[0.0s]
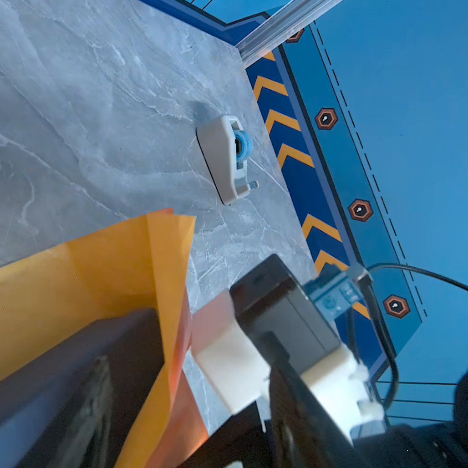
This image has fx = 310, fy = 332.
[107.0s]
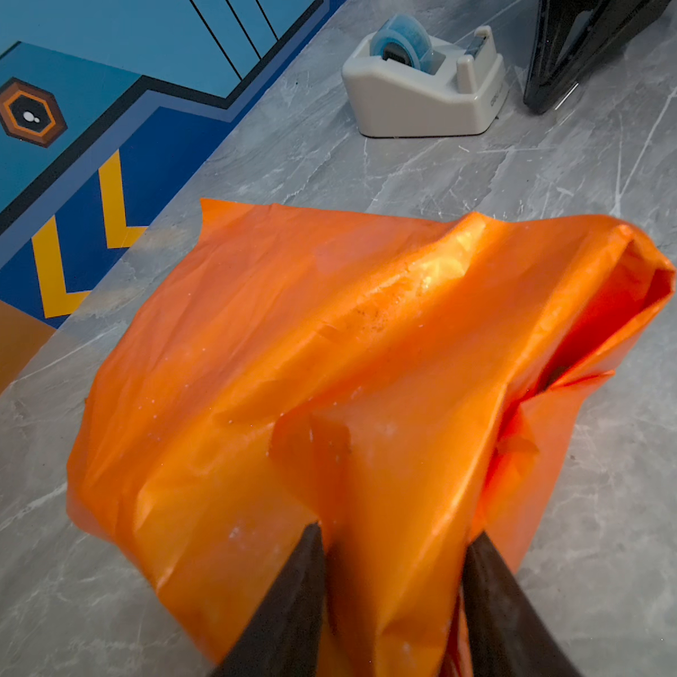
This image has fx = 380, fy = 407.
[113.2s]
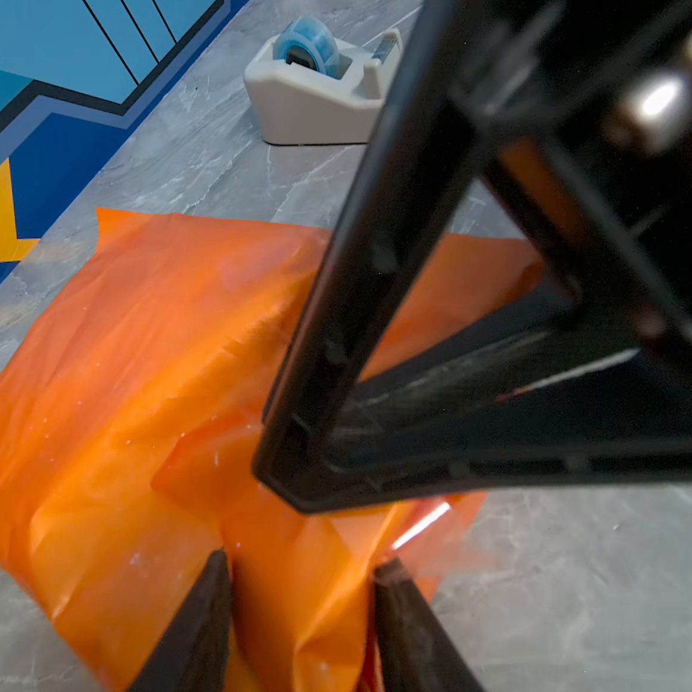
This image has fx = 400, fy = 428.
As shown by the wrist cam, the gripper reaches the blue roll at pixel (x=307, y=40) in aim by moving up.
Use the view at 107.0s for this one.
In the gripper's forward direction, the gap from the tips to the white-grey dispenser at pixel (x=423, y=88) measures 9.7 inches.
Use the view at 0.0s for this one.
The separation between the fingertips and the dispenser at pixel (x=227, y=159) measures 14.3 inches.
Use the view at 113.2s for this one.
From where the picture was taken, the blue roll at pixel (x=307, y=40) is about 10.4 inches away.
